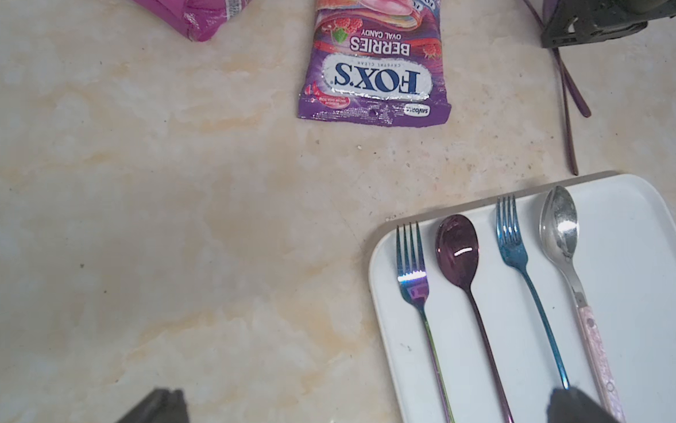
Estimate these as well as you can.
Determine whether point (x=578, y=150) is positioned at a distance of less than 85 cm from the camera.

yes

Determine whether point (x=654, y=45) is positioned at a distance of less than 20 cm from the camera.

no

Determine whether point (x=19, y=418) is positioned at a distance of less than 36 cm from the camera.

yes

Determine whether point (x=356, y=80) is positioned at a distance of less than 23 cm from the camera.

no

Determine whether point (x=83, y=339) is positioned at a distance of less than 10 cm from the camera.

no

